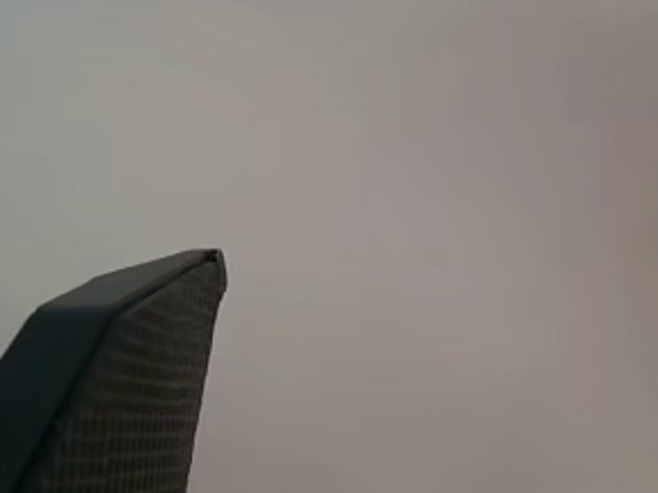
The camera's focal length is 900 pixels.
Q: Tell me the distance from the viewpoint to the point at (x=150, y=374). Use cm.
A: 8.2 centimeters.
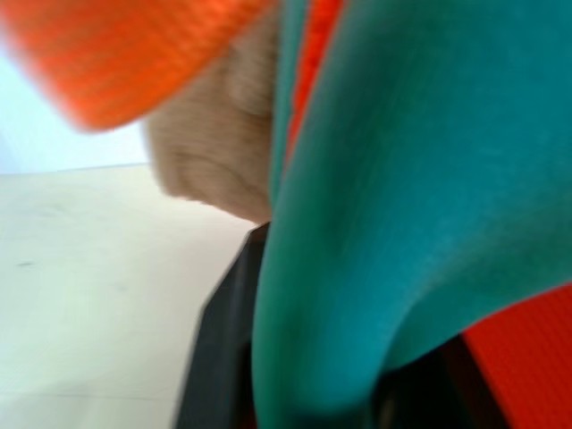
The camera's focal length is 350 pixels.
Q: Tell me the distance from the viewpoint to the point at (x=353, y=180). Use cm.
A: 5.2 centimeters.
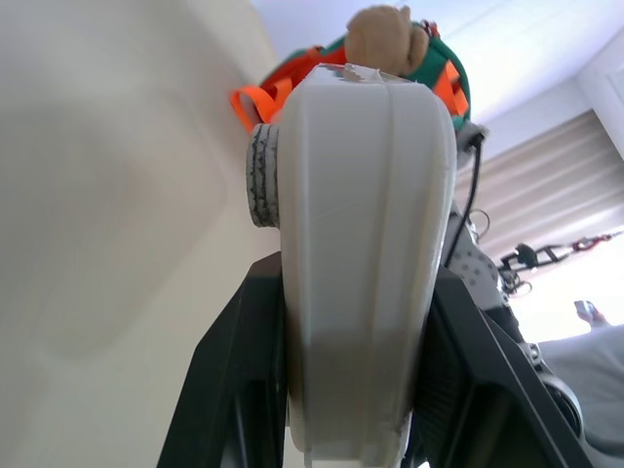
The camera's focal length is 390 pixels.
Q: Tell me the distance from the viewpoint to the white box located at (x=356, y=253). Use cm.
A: 6.0 centimeters.
